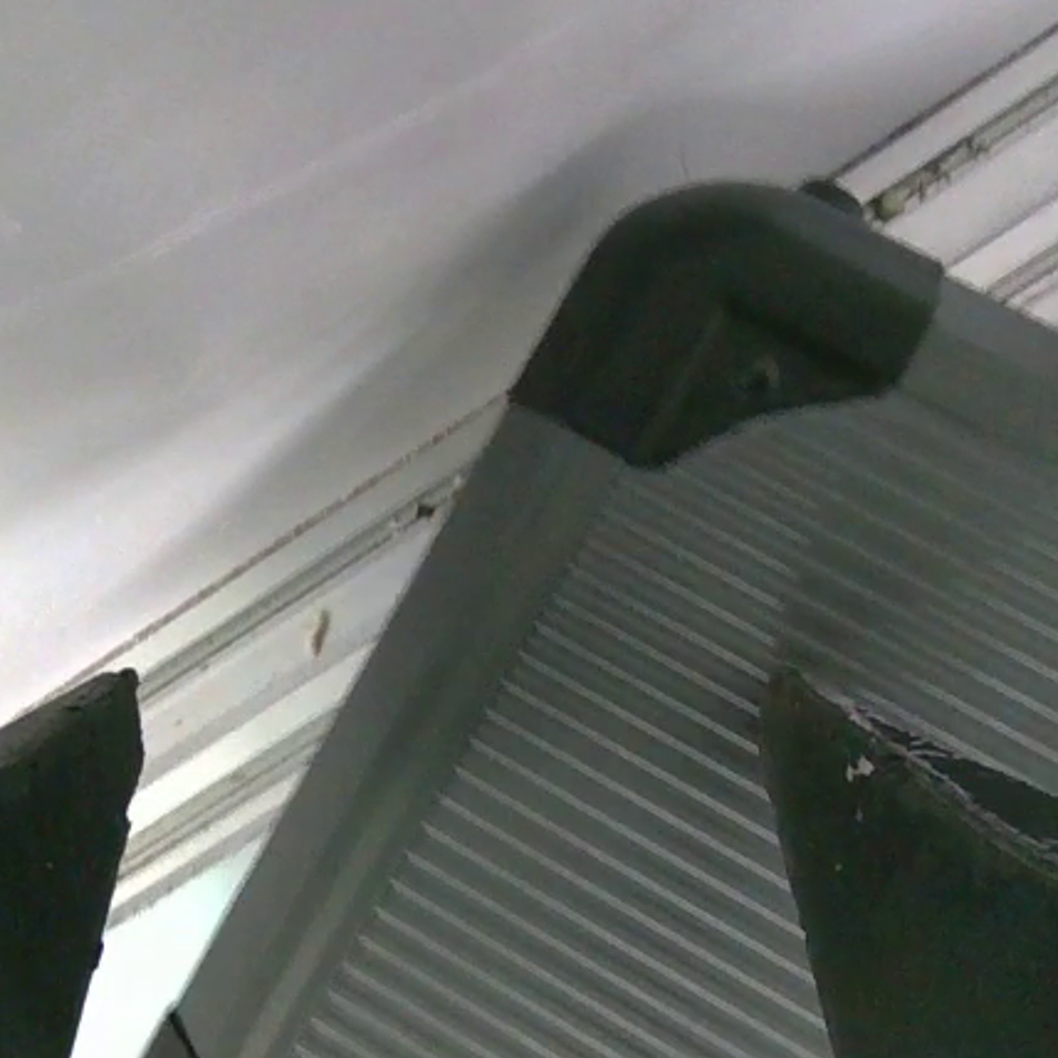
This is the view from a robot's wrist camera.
the black corner cap @ (745, 310) width estimate	1.7 in
measured depth of the black corner cap @ (745, 310)	6.2 in
